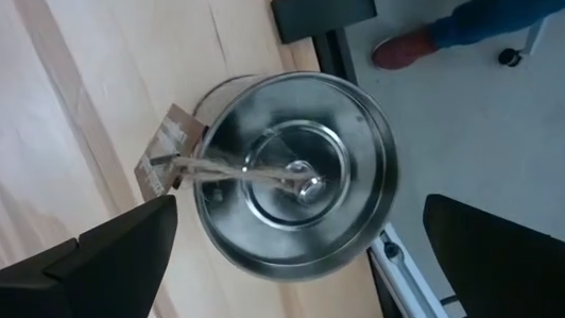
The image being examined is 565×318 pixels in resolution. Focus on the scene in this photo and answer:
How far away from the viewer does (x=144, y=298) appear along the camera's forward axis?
0.282 feet

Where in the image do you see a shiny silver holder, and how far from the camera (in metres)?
(296, 176), 0.123 metres

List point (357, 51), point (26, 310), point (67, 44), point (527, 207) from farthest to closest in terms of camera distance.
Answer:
point (527, 207)
point (357, 51)
point (67, 44)
point (26, 310)

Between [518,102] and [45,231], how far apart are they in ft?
4.95

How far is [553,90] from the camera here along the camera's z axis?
1316mm

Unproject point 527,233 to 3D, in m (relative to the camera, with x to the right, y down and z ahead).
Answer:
(0.054, 0.016, 0.077)

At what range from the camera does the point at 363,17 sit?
20.6 cm

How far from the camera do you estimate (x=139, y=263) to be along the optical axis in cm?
8.3

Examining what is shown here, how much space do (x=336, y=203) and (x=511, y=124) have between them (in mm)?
1427

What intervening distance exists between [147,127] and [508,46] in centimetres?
140.5

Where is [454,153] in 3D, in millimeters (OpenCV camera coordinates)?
(615, -19, 1247)

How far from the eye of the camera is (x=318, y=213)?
13.6 cm

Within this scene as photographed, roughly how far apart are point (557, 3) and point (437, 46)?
1.092ft

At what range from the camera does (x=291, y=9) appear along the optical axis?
0.19m

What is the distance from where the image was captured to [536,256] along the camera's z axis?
6.9 cm

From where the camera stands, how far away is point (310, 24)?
19.8cm

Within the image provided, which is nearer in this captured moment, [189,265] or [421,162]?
[189,265]

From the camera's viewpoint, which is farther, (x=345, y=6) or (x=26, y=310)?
(x=345, y=6)
